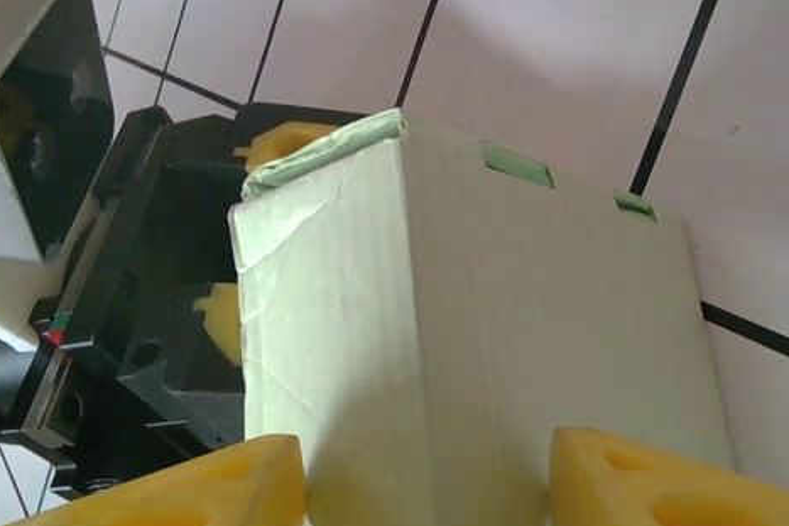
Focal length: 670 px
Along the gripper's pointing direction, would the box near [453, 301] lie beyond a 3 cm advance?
no
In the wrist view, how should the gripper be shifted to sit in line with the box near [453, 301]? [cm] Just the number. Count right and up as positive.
[0.4, 1.9]
